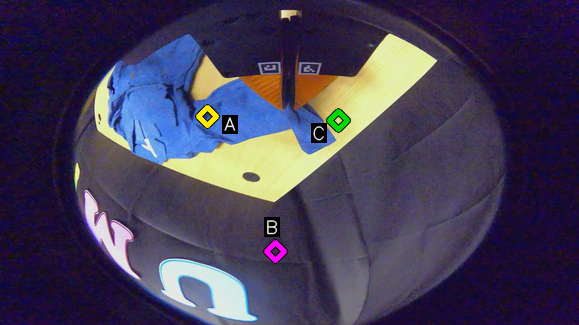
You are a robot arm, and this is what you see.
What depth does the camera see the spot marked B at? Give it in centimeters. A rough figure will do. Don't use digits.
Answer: thirty-nine centimetres
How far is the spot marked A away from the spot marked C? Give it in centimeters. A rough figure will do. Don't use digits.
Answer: twenty-five centimetres
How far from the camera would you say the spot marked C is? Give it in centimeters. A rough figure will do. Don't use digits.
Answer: twenty-six centimetres
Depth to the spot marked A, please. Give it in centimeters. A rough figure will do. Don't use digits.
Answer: twenty-three centimetres
